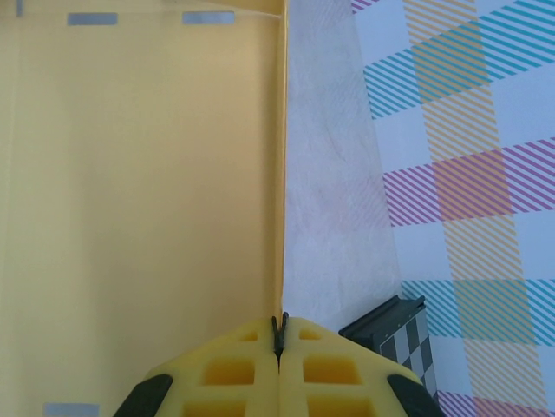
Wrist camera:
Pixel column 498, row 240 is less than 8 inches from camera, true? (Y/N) N.
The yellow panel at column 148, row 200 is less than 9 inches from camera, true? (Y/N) Y.
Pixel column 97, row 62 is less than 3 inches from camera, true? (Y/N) N.
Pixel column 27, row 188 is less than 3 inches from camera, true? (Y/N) N.
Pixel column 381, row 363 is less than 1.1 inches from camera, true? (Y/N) N.
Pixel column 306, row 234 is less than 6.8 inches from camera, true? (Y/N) N.
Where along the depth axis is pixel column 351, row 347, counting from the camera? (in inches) 2.8
